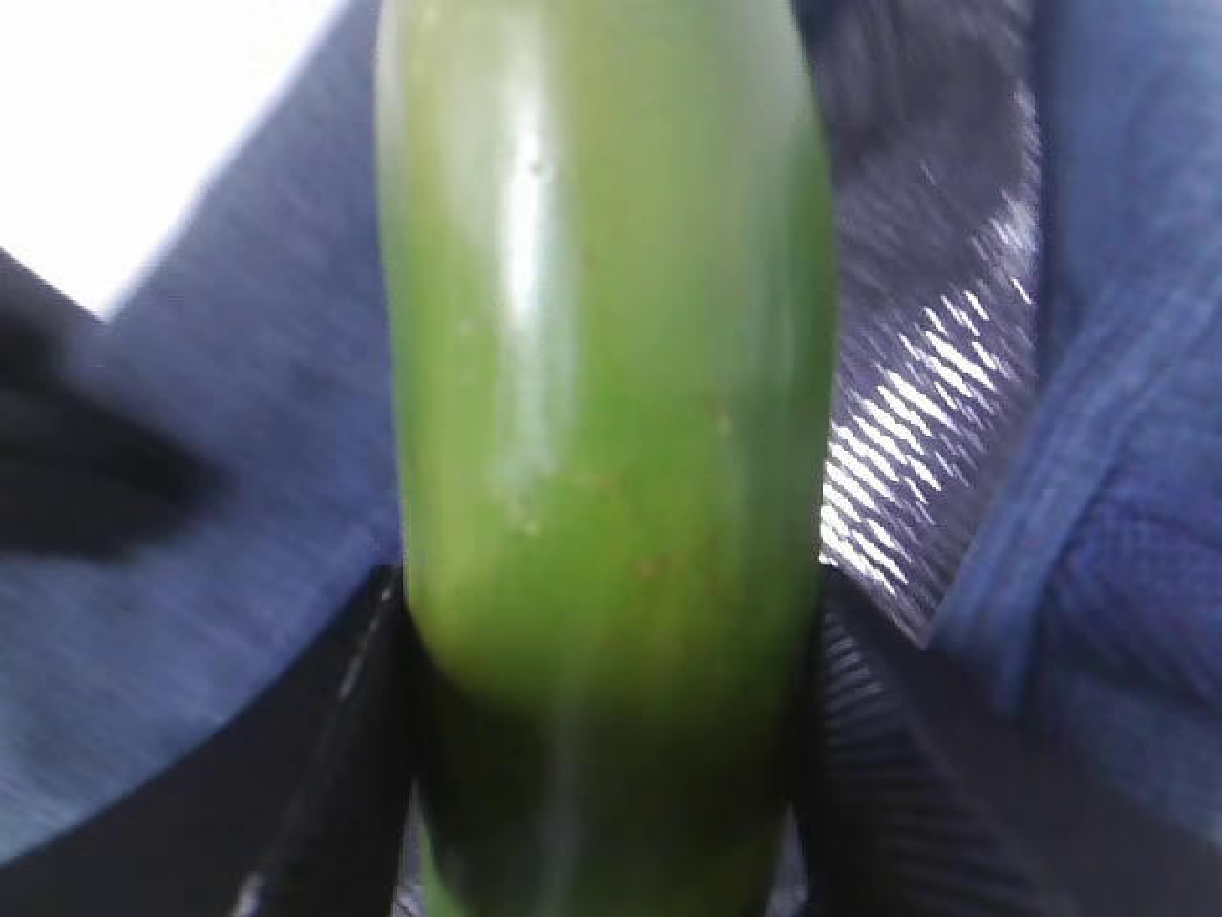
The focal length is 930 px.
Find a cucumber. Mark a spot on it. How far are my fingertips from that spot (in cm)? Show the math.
Where the fingertips would meet: pixel (606, 620), depth ≈ 12.1 cm
Cucumber: pixel (608, 253), depth ≈ 7.8 cm
Forward = object depth − fingertip depth = 7.8 − 12.1 = -4.3 cm
Right of the fingertips ≈ 0.1 cm
Down from the fingertips ≈ -4.0 cm
Straight-line distance = √(forward² + right² + down²) = √((-4.3)² + 0.1² + (-4.0)²) = 5.9 cm
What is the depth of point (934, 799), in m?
0.071
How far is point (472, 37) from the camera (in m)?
0.078
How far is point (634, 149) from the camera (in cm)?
7.7
